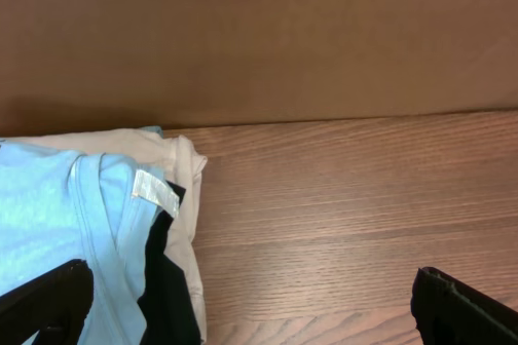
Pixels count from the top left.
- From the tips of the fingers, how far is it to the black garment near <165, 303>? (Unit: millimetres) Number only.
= 223
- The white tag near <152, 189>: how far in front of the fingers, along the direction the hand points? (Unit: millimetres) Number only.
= 168
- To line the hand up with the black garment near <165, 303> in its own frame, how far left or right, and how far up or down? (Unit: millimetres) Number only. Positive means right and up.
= -76, -163
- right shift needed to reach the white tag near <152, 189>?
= no
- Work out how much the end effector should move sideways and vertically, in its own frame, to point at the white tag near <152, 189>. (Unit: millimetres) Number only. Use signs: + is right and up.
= -85, -71
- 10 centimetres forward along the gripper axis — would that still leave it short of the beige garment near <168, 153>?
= yes
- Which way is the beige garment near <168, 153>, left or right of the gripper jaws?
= left
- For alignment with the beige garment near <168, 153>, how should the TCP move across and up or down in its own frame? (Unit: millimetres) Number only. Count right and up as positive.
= -100, -89
